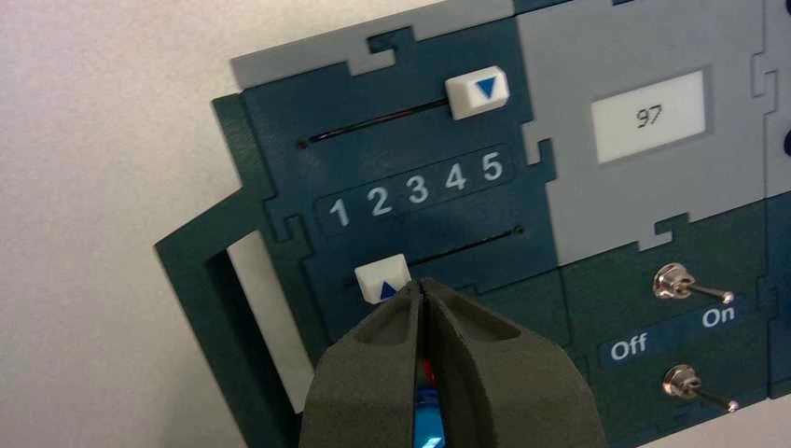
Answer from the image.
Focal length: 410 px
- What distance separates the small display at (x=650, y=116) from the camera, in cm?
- 15.7 cm
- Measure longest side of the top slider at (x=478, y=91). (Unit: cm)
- 1.9 cm
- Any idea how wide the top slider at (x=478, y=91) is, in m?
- 0.013 m
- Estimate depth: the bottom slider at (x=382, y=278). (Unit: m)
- 0.146 m
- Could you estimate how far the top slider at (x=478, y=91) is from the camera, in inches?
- 5.0 in
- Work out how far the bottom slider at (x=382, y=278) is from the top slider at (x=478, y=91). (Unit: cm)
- 7.1 cm
